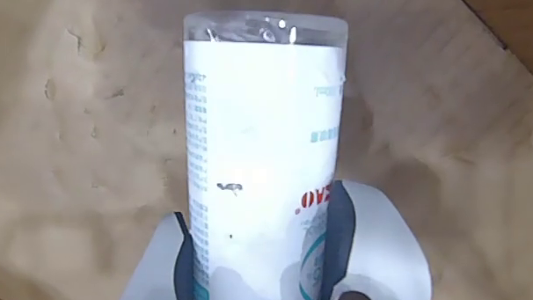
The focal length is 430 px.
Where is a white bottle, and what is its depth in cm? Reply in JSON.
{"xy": [266, 79], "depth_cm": 8.5}
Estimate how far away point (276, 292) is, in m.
0.102
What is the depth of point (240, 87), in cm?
8.6
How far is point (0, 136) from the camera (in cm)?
16.7
